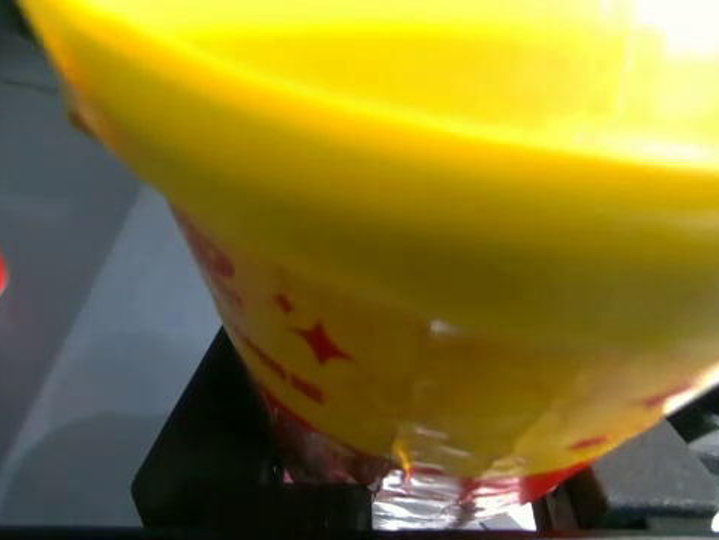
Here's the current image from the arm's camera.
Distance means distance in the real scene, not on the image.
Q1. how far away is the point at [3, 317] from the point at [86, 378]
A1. The distance is about 61 mm.

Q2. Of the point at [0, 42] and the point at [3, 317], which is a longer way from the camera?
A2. My answer is the point at [0, 42].

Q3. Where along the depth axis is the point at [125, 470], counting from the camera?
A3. 223 mm or so.

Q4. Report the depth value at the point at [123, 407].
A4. Maybe 241 mm.

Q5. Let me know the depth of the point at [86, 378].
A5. It's about 247 mm away.

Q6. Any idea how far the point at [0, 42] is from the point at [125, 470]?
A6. Just about 395 mm.

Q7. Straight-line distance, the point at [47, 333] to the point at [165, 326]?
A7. ~60 mm

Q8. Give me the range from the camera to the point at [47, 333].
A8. Around 258 mm.

